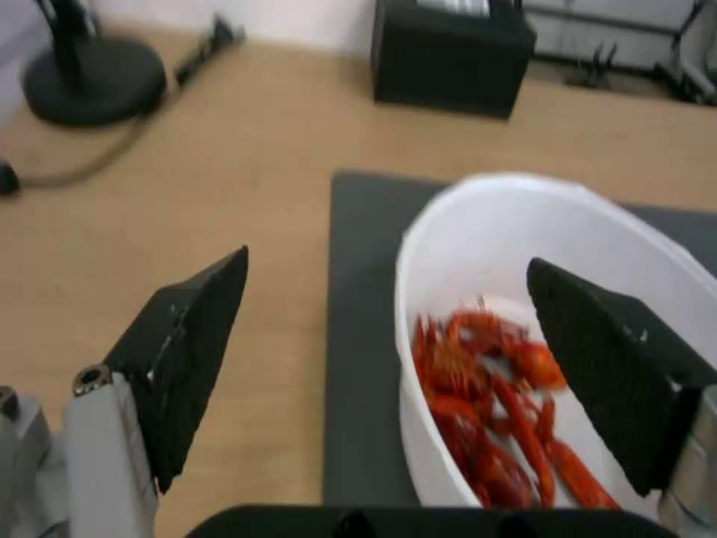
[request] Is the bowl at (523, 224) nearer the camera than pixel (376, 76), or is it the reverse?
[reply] the bowl at (523, 224)
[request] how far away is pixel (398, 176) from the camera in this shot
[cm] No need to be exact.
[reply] 44 cm
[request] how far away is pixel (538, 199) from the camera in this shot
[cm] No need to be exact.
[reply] 29 cm
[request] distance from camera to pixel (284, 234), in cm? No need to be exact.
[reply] 36 cm
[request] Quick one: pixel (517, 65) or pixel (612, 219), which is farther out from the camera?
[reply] pixel (517, 65)
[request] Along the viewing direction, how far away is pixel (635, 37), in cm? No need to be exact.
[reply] 275 cm
